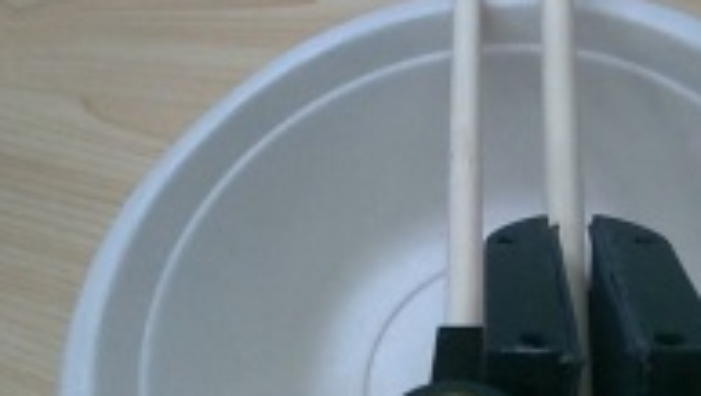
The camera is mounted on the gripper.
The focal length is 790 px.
the spot at pixel <205, 219> observed depth	16 cm
the spot at pixel <212, 383> depth from viewpoint	15 cm
the spot at pixel <317, 368> vs the spot at pixel <23, 139> closest	the spot at pixel <317, 368>
the spot at pixel <292, 310> distance to camera	17 cm
lens-to-spot at pixel <365, 212> distance	18 cm
